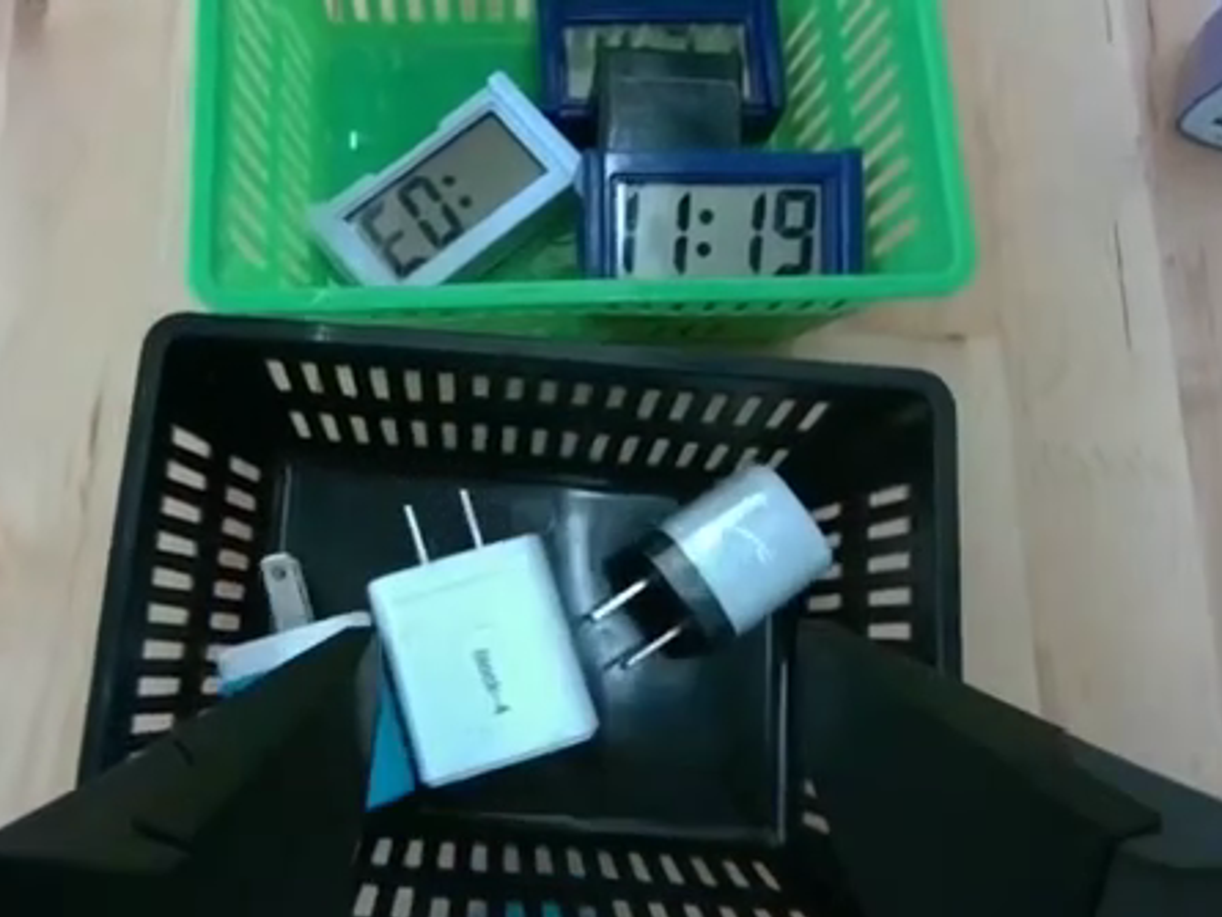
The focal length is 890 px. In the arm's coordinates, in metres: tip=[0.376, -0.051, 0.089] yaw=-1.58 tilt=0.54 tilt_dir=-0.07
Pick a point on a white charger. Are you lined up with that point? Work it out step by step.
White charger: pixel (468, 608)
Going straight down, the gripper lands at: (547, 664)
Gap right in the picture ≈ -0.016 m
Gap up in the picture ≈ 0.011 m
Picture right, in the arm's axes = (cos(yaw), sin(yaw)) = (cos(-1.58), sin(-1.58)) = (-0.009, -1.000)
Picture up, in the arm's axes = (-sin(yaw), cos(yaw)) = (1.000, -0.009)
Move = gap right × picture right + gap up × picture up = -0.016 × (-0.009, -1.000) + 0.011 × (1.000, -0.009) = (0.011, 0.016) m
Goal = tip + move = (0.376, -0.051) + (0.011, 0.016) = (0.387, -0.035) m
Distance to move = √(0.011² + 0.016²) = 0.019 m
Lined up (within 0.02 m)? 0.019 < 0.02, so yes
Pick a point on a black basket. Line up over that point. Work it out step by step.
Black basket: pixel (627, 860)
Going straight down, the gripper lands at: (547, 664)
Gap right in the picture ≈ 0.018 m
Gap up in the picture ≈ -0.042 m
Picture right, in the arm's axes = (cos(yaw), sin(yaw)) = (cos(-1.58), sin(-1.58)) = (-0.009, -1.000)
Picture up, in the arm's axes = (-sin(yaw), cos(yaw)) = (1.000, -0.009)
Move = gap right × picture right + gap up × picture up = 0.018 × (-0.009, -1.000) + (-0.042) × (1.000, -0.009) = (-0.042, -0.018) m
Goal = tip + move = (0.376, -0.051) + (-0.042, -0.018) = (0.334, -0.069) m
Distance to move = √((-0.042)² + (-0.018)²) = 0.046 m
Lined up already (within 0.02 m)? 0.046 ≥ 0.02, so no
